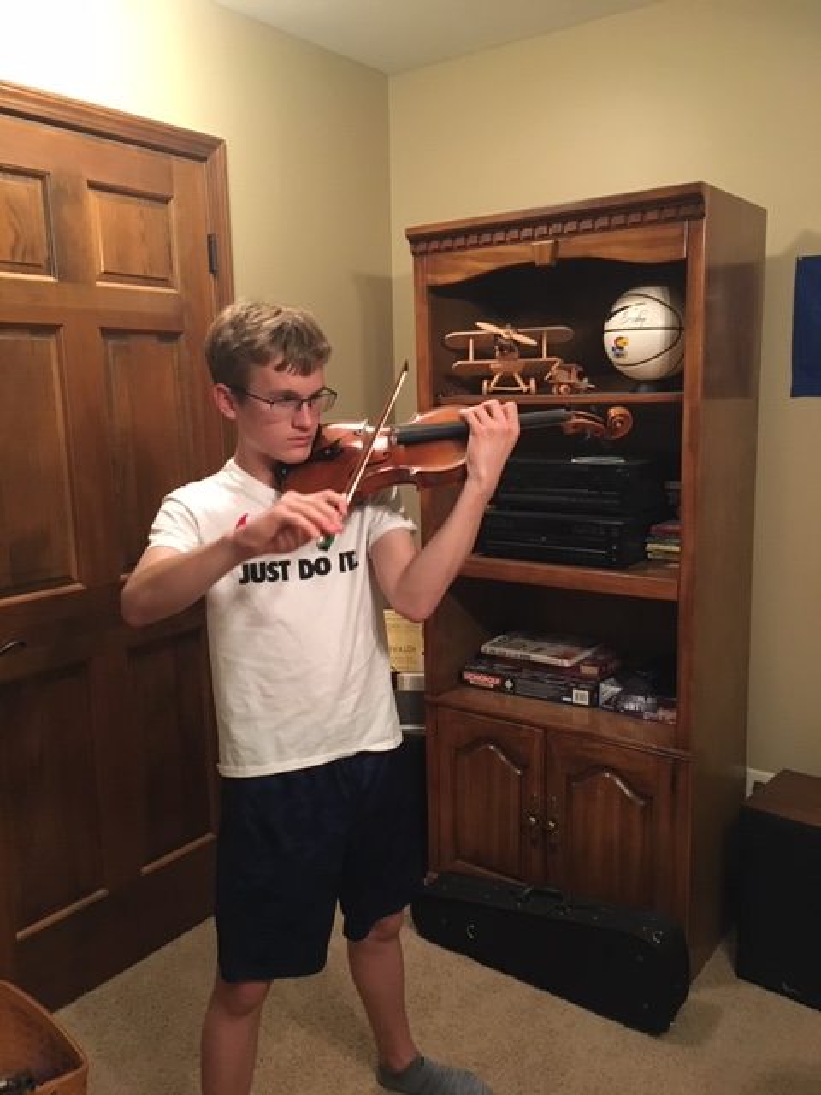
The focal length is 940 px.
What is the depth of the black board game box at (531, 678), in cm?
246.5
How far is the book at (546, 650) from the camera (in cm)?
252.3
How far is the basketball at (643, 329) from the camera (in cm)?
210.0
